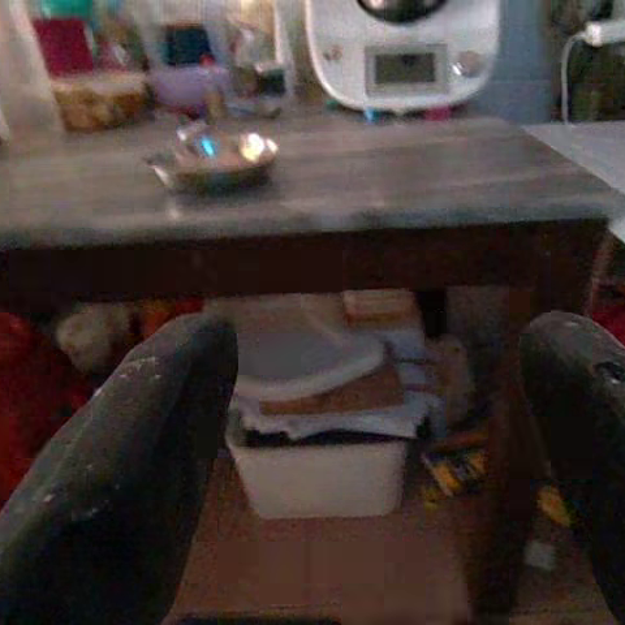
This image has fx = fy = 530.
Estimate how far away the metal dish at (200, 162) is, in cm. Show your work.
True size ≈ 12.5 cm
Edges: (147, 162), (272, 162)
Size in pixels = 272 - 147 = 125 px
Distance = focal length · true size / size in pixels = 530 · 12.5 / 125 = 53.0 cm
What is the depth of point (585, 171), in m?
0.521
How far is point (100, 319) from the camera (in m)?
1.014
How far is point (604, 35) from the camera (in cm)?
78.8
